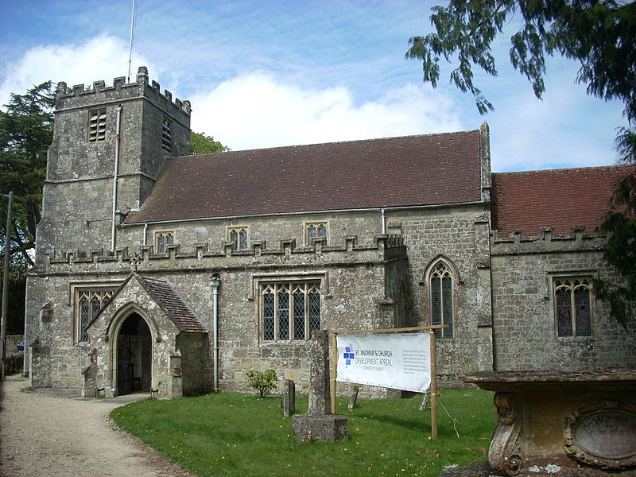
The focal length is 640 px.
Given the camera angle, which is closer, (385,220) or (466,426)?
(466,426)

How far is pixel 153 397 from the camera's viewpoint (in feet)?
59.3

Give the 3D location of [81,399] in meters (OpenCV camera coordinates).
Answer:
(-6.84, 4.66, 18.58)

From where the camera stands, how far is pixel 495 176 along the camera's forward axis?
85.4 ft

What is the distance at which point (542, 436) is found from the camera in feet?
21.7

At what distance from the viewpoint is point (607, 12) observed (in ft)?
37.1

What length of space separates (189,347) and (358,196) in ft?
29.8

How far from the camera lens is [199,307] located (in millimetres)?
20062

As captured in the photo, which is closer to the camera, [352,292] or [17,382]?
[352,292]

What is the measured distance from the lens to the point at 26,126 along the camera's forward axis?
3888 centimetres

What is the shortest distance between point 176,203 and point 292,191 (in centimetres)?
516

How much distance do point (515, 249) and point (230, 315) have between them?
9.77 meters

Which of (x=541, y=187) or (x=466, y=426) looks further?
(x=541, y=187)

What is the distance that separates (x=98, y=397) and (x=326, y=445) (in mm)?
10292

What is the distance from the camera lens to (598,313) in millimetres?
20828

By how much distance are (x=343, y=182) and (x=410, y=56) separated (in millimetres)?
12515

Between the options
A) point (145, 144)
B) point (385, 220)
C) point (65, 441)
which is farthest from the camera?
point (145, 144)

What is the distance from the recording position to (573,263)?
69.5ft

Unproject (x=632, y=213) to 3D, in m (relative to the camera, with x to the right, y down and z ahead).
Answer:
(11.17, -0.89, 22.81)

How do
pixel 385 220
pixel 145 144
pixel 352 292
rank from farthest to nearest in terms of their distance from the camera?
pixel 145 144, pixel 385 220, pixel 352 292

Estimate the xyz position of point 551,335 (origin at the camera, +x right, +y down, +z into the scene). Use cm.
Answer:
(767, 320, 2109)

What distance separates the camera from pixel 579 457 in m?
6.42

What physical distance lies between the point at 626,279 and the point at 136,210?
19222 mm
